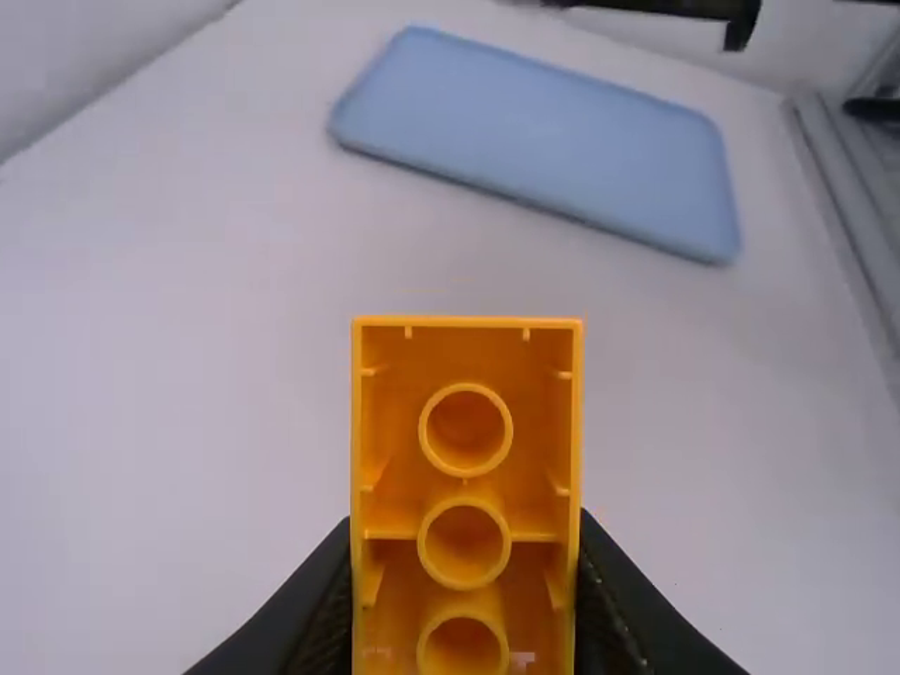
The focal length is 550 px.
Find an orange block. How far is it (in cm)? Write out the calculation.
Pixel: (468, 491)
Edge pixels: (350, 495), (580, 495)
Span in the image = 580 - 350 = 230 px
Real span ≈ 3.4 cm
Distance = focal length · real span / span in the image = 550 · 3.4 / 230 = 8.1 cm
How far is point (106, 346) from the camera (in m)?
0.304
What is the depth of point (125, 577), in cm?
23.6
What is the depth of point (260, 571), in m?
0.249
